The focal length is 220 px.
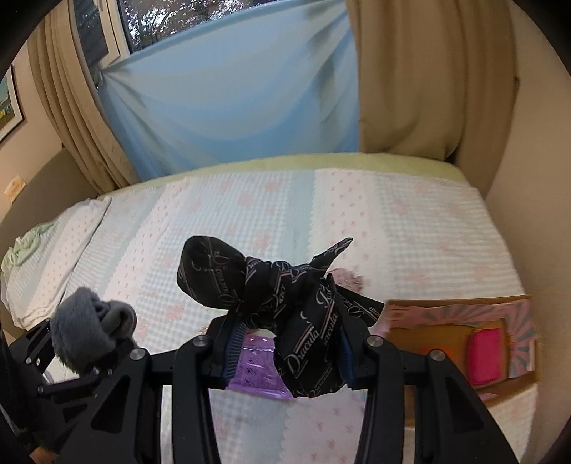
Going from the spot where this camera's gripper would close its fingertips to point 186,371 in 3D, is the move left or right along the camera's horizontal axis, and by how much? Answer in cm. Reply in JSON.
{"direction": "left", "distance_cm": 3.4}

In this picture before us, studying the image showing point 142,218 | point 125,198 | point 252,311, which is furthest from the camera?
point 125,198

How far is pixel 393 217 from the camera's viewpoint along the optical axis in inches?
19.16

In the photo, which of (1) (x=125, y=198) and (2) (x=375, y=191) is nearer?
(2) (x=375, y=191)

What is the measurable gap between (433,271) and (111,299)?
0.832 meters

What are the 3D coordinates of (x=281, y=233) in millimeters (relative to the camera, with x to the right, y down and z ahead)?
(-11, -23, 519)

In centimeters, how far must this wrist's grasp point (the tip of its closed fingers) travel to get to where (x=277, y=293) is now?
3.3

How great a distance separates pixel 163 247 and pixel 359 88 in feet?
2.527

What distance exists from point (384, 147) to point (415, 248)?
42.8cm

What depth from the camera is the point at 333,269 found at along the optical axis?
43.2cm

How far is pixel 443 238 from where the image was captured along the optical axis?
418 mm

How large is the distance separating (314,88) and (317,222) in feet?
1.912

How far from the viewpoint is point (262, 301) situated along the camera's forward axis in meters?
0.098

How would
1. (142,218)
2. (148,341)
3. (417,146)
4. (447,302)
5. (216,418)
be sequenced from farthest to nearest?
1. (142,218)
2. (417,146)
3. (148,341)
4. (216,418)
5. (447,302)

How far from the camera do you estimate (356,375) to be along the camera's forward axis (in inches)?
2.41

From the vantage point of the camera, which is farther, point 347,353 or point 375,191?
point 375,191

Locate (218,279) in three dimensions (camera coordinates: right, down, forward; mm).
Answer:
(-30, 16, 93)

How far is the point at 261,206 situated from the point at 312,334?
531 millimetres

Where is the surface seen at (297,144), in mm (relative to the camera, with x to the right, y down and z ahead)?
(50, -436, 898)

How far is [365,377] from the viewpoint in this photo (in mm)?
60

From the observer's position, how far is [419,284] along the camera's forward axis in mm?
371

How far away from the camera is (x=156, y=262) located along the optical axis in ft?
1.747

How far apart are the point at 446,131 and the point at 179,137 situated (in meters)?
1.168

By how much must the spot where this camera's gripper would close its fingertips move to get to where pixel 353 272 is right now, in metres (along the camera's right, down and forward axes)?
(0.134, 0.021, 0.292)

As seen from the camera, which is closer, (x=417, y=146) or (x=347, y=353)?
(x=347, y=353)

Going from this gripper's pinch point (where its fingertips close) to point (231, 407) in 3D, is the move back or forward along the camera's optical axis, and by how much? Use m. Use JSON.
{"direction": "forward", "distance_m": 0.164}

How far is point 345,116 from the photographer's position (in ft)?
2.504
